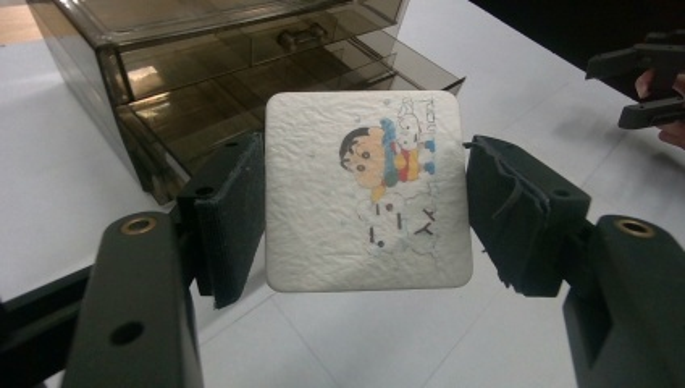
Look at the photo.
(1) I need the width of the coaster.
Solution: 6.1cm
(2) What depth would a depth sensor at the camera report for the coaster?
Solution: 10.7cm
